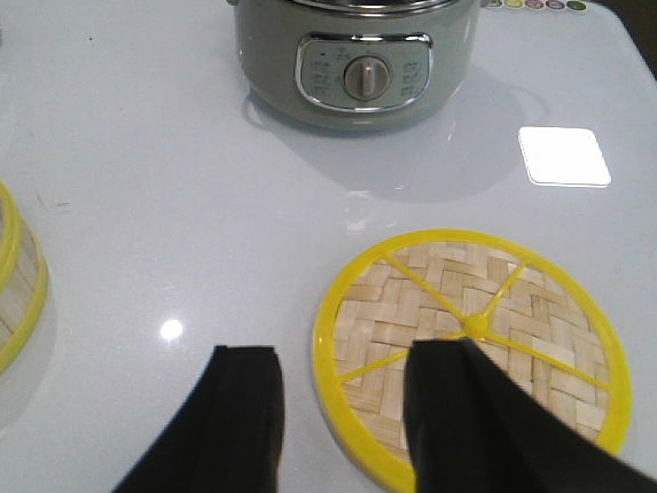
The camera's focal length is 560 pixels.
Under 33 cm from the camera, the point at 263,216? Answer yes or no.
no
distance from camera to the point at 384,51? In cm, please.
Looks like 47.0 cm.
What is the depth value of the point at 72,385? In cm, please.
I'd estimate 39.6 cm.
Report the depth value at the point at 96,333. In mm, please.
Close to 422 mm.
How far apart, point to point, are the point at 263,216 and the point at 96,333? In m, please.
Close to 0.163 m.
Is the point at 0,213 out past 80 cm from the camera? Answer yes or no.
no
